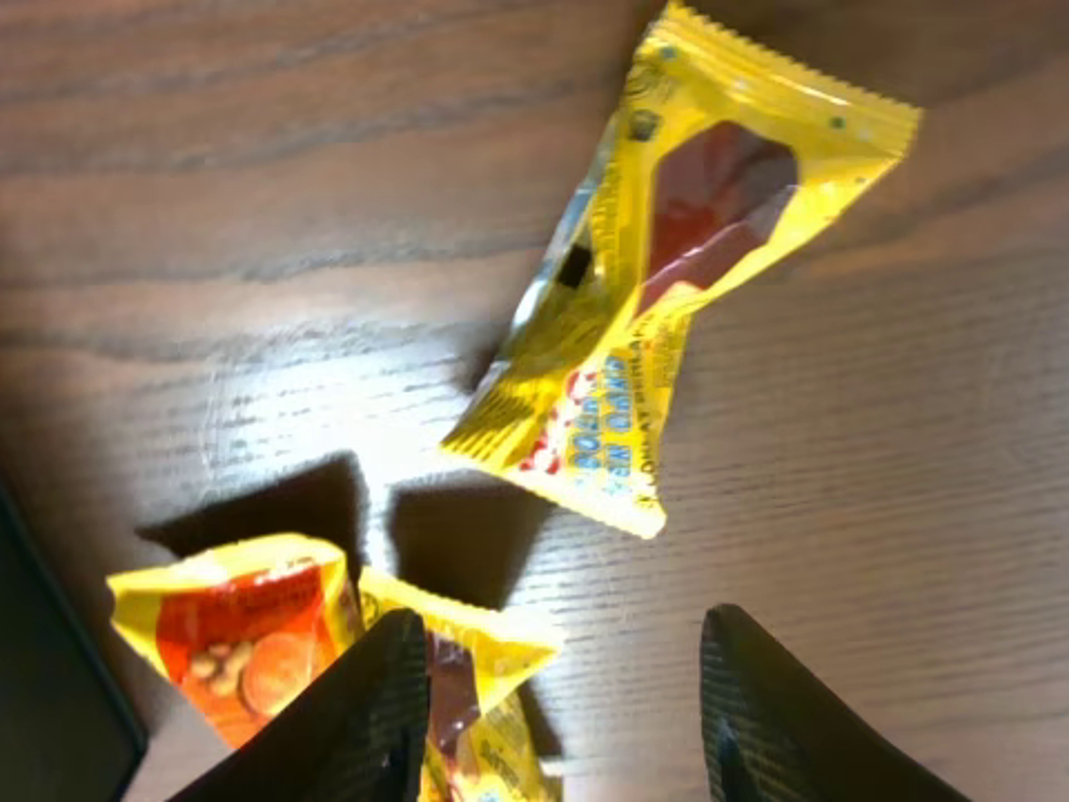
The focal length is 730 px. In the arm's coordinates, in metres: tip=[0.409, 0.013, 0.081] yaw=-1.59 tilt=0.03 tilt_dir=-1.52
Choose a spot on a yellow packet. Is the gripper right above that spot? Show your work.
Yellow packet: at (747, 143)
Going straight down, the gripper lands at: (546, 446)
Error right in the picture: about 0.037 m
Error up in the picture: about 0.059 m
Picture right, in the arm's axes = (cos(yaw), sin(yaw)) = (cos(-1.59), sin(-1.59)) = (-0.019, -1.000)
Picture up, in the arm's axes = (-sin(yaw), cos(yaw)) = (1.000, -0.019)
Move = error right * picture right + error up * picture up = 0.037 * (-0.019, -1.000) + 0.059 * (1.000, -0.019) = (0.058, -0.038) m
Target = tip + move = (0.409, 0.013) + (0.058, -0.038) = (0.467, -0.025) m
Distance to move = sqrt(0.058^2 + (-0.038)^2) = 0.069 m
Lined up (within 0.02 m)? 0.069 >= 0.02, so no
